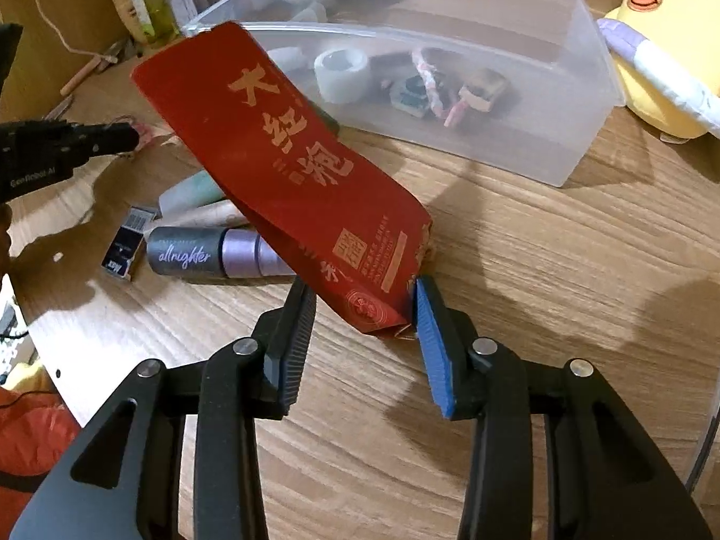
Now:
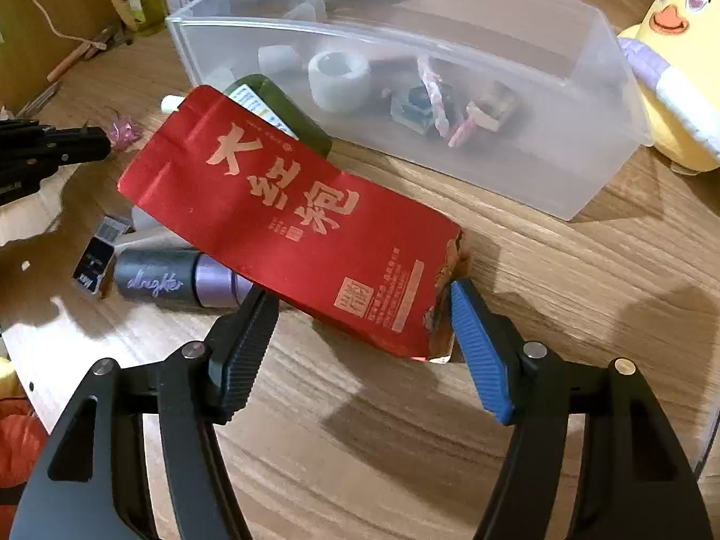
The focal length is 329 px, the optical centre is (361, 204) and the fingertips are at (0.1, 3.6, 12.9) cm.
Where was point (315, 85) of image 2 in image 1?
[322, 81]
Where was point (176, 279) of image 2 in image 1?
[204, 252]
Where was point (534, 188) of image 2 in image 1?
[524, 159]
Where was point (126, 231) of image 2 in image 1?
[153, 218]
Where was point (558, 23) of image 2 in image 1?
[542, 12]
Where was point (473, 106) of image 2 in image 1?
[465, 90]
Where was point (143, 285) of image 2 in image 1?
[173, 258]
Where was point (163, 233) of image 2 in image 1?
[190, 215]
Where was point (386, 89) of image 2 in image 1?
[385, 80]
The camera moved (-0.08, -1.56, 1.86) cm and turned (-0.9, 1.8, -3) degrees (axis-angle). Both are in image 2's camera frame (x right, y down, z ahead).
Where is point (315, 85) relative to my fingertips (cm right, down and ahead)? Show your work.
Match in image 1: (322, 81)
Lens distortion: too large to triangulate
Depth ≈ 15.8 cm
Right of the camera ≈ -2.3 cm
Down from the camera ≈ -6.0 cm
From the fingertips = (right, down, depth) - fingertips = (-2.3, -6.0, 15.8) - (0.1, 3.6, 12.9) = (-2.4, -9.6, 2.9) cm
Would closing now pinch that exact spot? no
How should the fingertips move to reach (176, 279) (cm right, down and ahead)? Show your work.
Match in image 1: (204, 252)
Lens distortion: too large to triangulate
Depth ≈ 11.8 cm
Right of the camera ≈ -7.7 cm
Down from the camera ≈ 3.1 cm
From the fingertips = (right, down, depth) - fingertips = (-7.7, 3.1, 11.8) - (0.1, 3.6, 12.9) = (-7.8, -0.5, -1.1) cm
Would closing now pinch that exact spot? no
